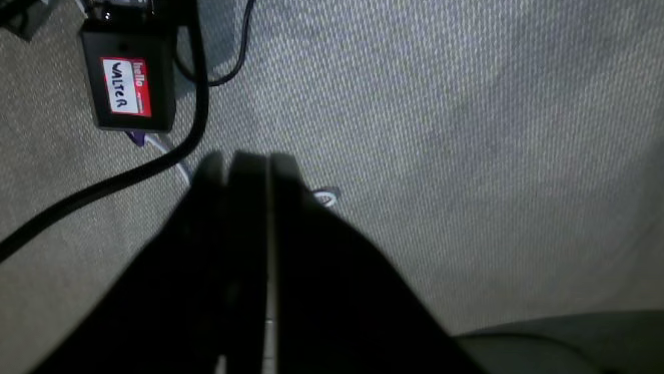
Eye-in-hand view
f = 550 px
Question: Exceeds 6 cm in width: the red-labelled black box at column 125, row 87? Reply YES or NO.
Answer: YES

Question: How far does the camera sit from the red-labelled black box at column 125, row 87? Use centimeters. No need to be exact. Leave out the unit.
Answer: 63

